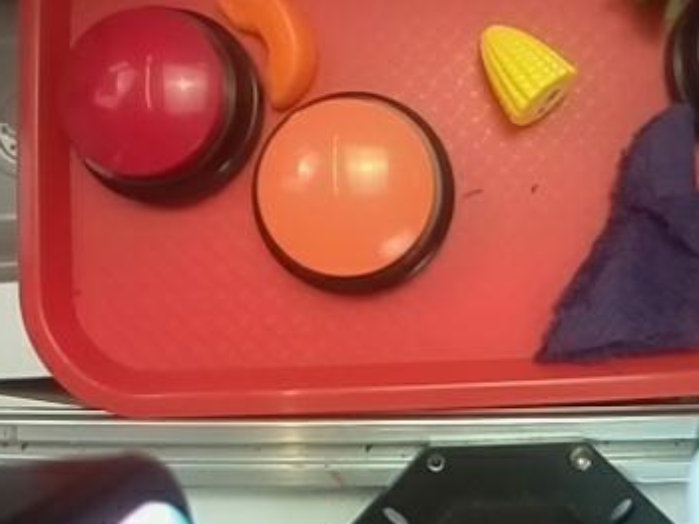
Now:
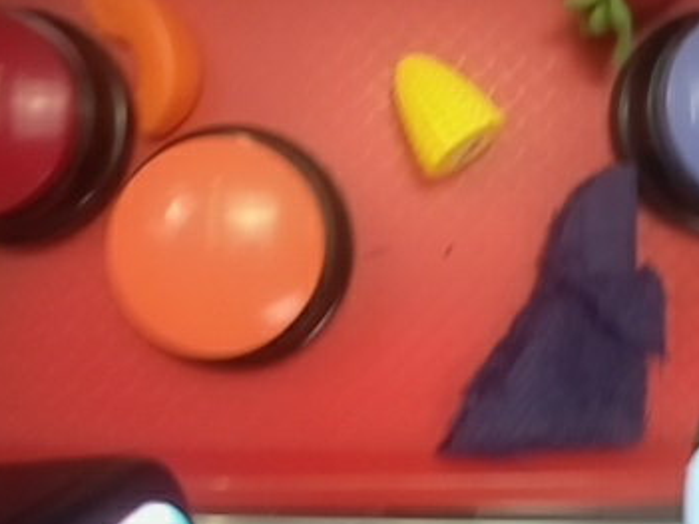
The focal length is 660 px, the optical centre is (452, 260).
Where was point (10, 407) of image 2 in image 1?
[171, 341]
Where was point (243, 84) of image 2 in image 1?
[353, 60]
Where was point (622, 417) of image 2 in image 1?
[693, 322]
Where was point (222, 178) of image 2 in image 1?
[349, 131]
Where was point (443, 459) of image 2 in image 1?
[541, 363]
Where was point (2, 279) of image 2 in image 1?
[161, 234]
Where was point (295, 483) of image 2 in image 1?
[416, 390]
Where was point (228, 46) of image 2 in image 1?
[338, 30]
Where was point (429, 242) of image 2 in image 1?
[516, 183]
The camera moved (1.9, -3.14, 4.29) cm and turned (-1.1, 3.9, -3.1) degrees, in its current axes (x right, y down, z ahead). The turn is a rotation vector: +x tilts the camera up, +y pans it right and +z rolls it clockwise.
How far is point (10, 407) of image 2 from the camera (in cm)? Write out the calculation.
In image 1: (171, 341)
Lens distortion: too large to triangulate
Estimated depth ≈ 23.3 cm
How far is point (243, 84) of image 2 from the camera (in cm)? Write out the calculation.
In image 1: (353, 60)
Lens distortion: small
Corrected for the turn = (353, 60) rotated by (1.1, -3.9, 3.1) degrees = (317, 37)
Disparity in x = 317 - 243 = 74 px
Pixels from centre = 317 - 452 = -135 px
Depth = (focal length × move right - pixels from centre × move ahead) / disparity = (660 × 1.9 - (-135) × 4.29) / 74 = (1254 - (-579.15)) / 74 = 1833.15 / 74 = 24.8 cm
